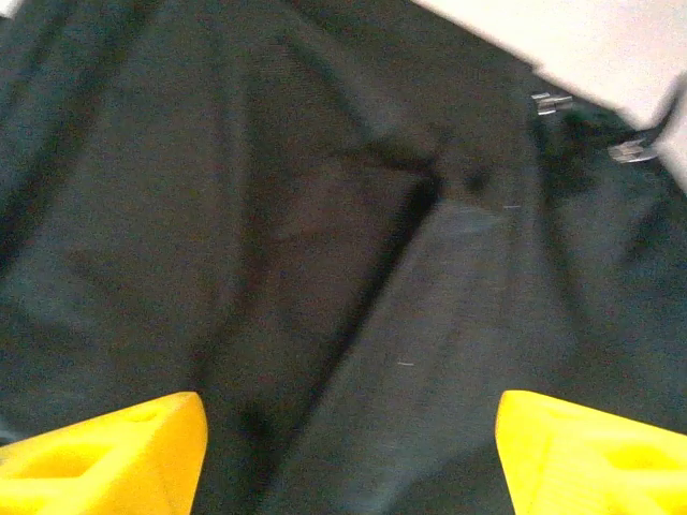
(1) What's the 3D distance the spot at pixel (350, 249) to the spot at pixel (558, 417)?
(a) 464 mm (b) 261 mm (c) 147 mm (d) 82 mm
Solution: (c) 147 mm
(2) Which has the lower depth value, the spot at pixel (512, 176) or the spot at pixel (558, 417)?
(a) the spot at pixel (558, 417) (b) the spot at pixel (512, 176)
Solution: (a) the spot at pixel (558, 417)
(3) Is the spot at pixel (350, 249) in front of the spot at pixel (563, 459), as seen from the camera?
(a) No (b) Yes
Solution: (a) No
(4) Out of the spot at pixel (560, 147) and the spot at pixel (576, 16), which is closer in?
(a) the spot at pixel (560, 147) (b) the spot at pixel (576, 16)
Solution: (a) the spot at pixel (560, 147)
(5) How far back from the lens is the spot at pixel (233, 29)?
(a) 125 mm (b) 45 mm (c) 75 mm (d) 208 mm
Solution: (d) 208 mm
